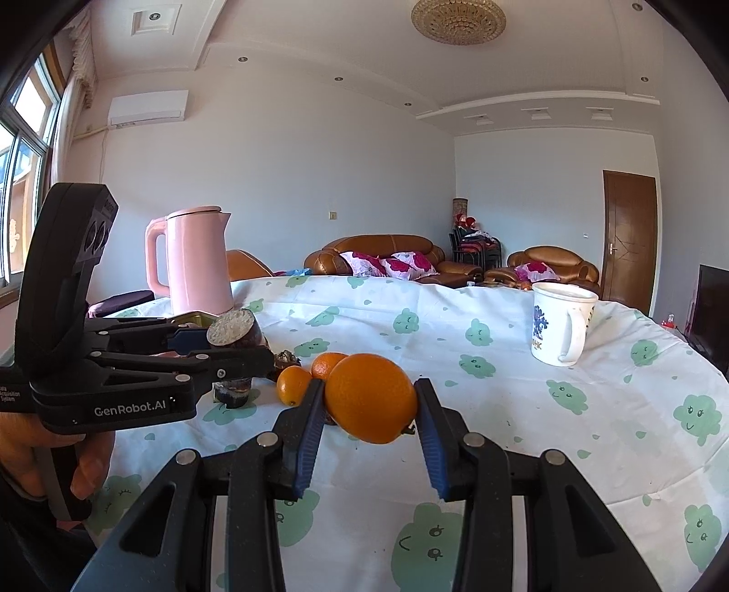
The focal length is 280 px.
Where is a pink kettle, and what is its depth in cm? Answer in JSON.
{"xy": [193, 233], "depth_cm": 44.0}
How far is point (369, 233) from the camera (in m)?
3.454
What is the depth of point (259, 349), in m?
0.156
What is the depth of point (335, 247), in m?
2.933
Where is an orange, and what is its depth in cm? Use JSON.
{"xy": [370, 397], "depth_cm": 10.1}
